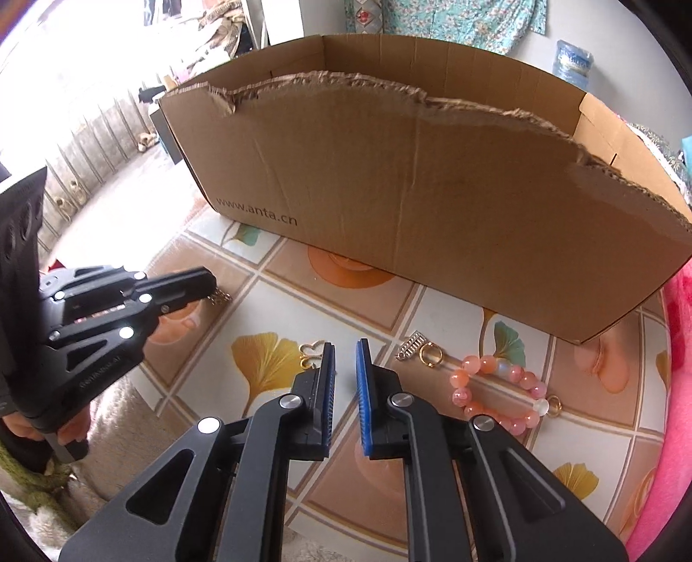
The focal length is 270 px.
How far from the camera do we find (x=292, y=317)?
0.490 feet

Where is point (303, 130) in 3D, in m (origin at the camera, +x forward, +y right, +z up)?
(0.095, -0.016, 0.064)

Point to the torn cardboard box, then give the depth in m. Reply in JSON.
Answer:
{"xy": [432, 194], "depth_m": 0.096}

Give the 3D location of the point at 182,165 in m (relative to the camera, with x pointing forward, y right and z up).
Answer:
(0.259, -0.196, 0.149)

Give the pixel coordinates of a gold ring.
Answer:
(429,355)

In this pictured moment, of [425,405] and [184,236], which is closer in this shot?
[425,405]

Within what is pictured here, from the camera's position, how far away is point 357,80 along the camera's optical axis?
0.222 feet

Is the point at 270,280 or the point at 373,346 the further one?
the point at 270,280

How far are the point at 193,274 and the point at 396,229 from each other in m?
0.120

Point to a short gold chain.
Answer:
(222, 298)

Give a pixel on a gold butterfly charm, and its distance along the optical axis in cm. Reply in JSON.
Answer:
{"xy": [312, 352], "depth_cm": 13.8}

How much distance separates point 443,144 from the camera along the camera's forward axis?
7.5cm

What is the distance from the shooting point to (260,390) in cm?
12.8

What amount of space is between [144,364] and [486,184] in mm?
212

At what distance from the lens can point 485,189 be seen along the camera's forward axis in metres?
0.082

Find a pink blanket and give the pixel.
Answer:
(679, 389)

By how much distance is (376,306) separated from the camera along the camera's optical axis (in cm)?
14.9

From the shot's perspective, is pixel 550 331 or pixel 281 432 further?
pixel 550 331

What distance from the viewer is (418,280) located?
150 millimetres

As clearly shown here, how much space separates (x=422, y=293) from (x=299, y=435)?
107mm

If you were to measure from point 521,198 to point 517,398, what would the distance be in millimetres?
103

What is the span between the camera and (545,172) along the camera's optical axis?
0.062m

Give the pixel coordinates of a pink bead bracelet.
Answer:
(497, 396)
